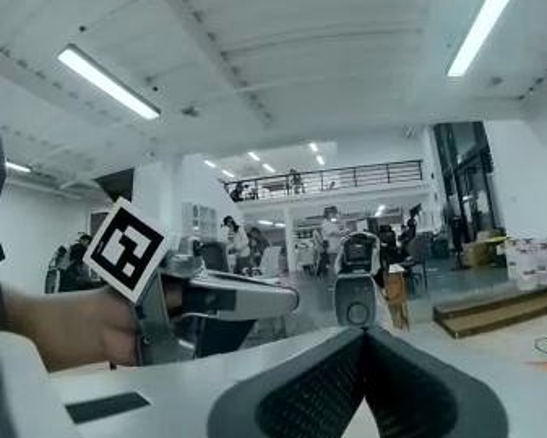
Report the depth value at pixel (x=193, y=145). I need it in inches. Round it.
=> That's 144 inches.
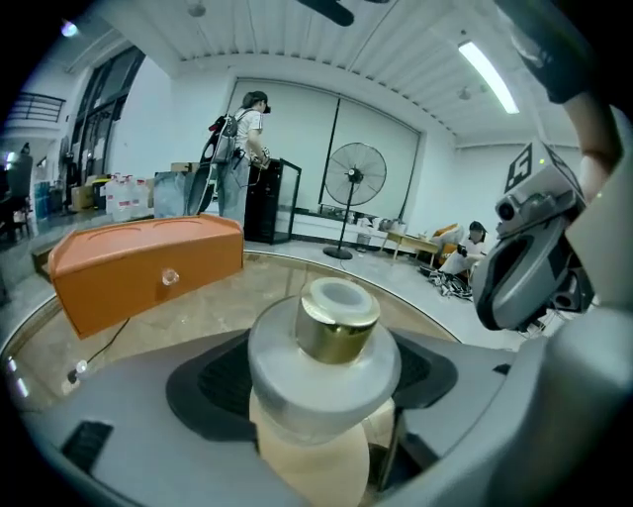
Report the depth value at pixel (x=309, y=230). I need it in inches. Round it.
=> That's 92 inches.
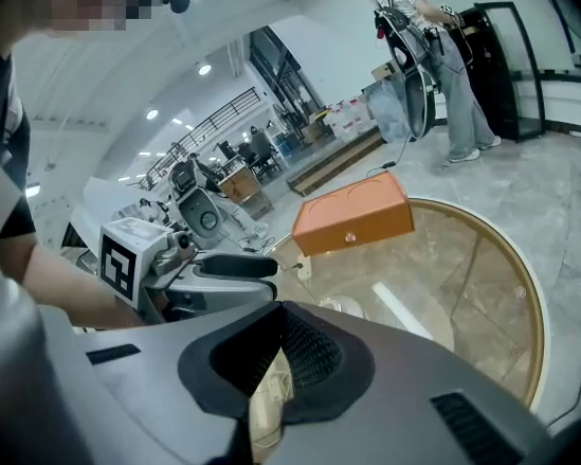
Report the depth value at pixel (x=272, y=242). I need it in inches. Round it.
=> That's 63 inches.
